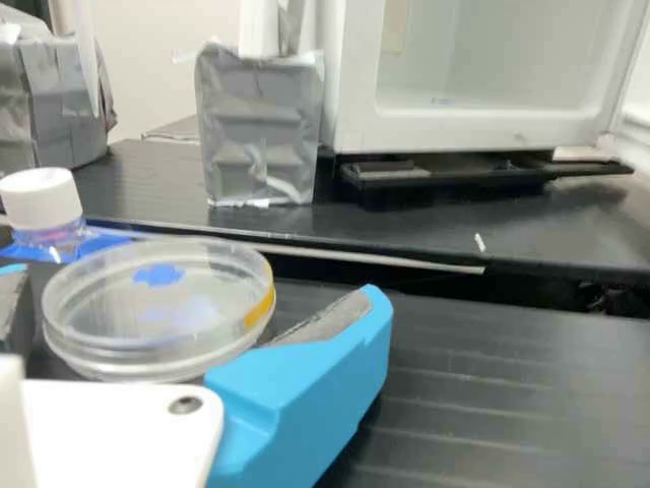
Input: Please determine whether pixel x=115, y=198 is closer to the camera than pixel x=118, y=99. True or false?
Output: true
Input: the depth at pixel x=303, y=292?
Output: 24.1cm
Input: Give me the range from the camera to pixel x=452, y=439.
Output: 15.8cm
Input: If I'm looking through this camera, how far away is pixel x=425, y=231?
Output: 34.1cm
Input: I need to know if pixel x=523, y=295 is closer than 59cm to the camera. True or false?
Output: true
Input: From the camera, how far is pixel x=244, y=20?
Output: 32.0cm
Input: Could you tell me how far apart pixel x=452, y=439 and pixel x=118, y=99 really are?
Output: 124.0cm
